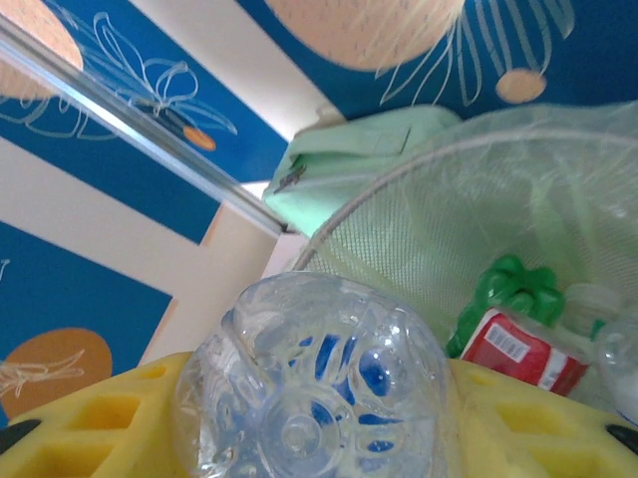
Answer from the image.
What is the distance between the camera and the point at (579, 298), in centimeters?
Roughly 31.2 cm from the viewpoint.

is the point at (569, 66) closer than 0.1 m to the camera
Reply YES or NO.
NO

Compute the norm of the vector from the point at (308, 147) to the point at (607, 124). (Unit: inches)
About 11.6 in apart.

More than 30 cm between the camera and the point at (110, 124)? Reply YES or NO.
YES

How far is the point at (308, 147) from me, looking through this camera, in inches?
That's 16.9 in.

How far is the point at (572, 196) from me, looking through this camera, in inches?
8.7 in, roughly.

